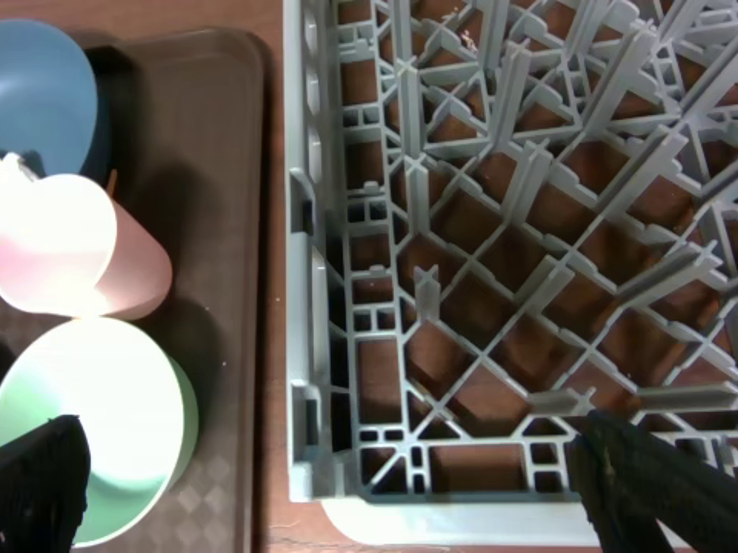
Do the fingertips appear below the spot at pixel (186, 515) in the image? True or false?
False.
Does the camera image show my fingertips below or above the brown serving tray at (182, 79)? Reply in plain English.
The fingertips appear below the brown serving tray at (182, 79) in the camera image.
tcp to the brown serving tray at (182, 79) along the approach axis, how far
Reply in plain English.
Roughly 33.5 cm.
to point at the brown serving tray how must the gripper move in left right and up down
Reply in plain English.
Needs 11.0 cm left and 4.9 cm up to point at the brown serving tray.
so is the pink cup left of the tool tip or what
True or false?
True
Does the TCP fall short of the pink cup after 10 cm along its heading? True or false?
True
